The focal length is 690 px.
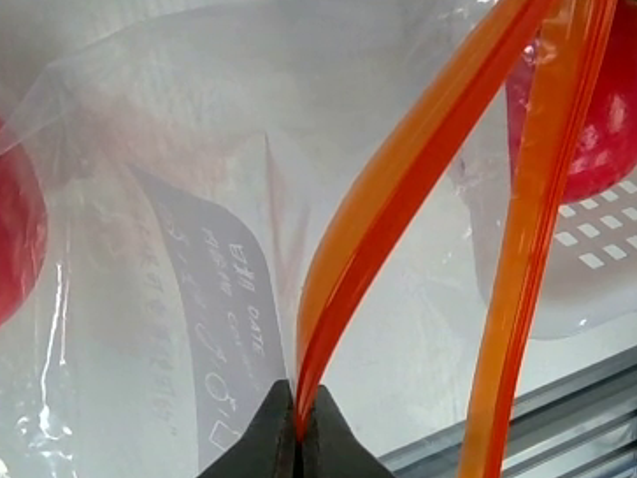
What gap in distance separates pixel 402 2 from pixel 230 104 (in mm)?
77

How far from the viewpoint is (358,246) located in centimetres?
12.6

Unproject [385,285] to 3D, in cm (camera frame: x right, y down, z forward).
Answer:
(3.1, 2.2, 32.4)

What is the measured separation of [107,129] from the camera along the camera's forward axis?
25.1cm

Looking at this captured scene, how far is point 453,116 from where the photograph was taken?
0.132m

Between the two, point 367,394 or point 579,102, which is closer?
point 579,102

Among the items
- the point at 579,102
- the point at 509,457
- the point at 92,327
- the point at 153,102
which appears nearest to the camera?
the point at 579,102

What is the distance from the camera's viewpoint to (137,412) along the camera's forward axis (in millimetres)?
304

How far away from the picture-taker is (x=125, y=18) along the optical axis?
0.239 meters

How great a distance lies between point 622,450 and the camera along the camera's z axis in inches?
17.75

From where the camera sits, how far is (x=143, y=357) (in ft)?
0.970

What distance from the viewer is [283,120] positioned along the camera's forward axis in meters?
0.277

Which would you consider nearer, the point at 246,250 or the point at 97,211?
the point at 97,211

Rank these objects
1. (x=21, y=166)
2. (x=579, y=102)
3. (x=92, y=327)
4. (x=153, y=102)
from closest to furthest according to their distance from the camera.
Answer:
(x=579, y=102) → (x=21, y=166) → (x=153, y=102) → (x=92, y=327)

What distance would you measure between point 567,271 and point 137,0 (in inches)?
6.86

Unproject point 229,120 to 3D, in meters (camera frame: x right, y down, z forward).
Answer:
(-0.034, -0.045, 0.269)

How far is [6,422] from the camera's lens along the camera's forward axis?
28.2 centimetres

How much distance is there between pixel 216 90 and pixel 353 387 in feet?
0.532

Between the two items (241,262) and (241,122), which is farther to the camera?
(241,262)

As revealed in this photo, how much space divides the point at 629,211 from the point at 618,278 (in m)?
0.037

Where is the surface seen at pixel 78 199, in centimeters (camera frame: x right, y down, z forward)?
(-9.0, -1.4, 25.7)

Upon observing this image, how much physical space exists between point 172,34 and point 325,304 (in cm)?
15.7

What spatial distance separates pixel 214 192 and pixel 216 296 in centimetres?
4.8
